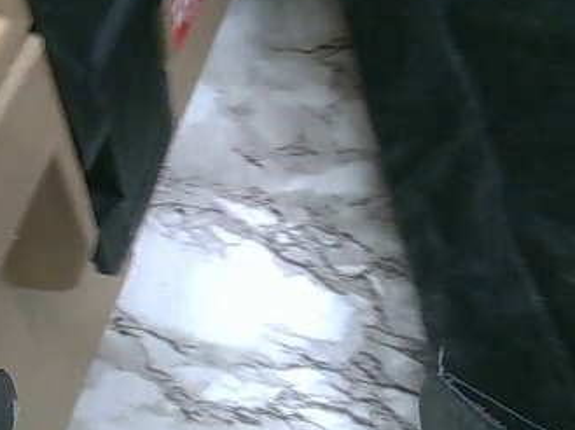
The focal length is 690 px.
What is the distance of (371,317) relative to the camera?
266 millimetres

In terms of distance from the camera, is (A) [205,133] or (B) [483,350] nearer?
(B) [483,350]

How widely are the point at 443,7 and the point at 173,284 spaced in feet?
0.458

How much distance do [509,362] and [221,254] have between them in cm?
12.8

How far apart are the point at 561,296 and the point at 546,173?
0.039 meters

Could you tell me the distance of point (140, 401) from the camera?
24.1cm

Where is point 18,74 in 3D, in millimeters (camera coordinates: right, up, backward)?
(-36, 19, -93)

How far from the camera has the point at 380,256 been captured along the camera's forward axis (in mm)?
282

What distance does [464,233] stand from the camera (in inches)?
8.35

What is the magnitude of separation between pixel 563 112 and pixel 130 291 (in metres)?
0.165

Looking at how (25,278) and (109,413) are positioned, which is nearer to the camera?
(25,278)

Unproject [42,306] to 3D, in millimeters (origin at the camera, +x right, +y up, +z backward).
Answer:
(-65, -24, -177)

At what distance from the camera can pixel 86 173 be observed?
129 mm

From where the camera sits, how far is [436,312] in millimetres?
210

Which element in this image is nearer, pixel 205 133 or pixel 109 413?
pixel 109 413

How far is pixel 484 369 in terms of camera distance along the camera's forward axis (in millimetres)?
193

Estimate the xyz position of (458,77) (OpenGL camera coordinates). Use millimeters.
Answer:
(56, 44, -235)

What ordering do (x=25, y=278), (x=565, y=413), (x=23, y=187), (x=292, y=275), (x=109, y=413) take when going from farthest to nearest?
1. (x=292, y=275)
2. (x=109, y=413)
3. (x=565, y=413)
4. (x=25, y=278)
5. (x=23, y=187)

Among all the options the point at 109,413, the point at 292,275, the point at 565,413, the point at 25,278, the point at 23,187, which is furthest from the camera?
the point at 292,275

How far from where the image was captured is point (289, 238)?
0.284m

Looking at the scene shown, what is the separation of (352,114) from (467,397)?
215 mm

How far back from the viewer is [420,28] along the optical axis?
249 mm

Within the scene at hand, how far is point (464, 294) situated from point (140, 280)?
0.129 metres
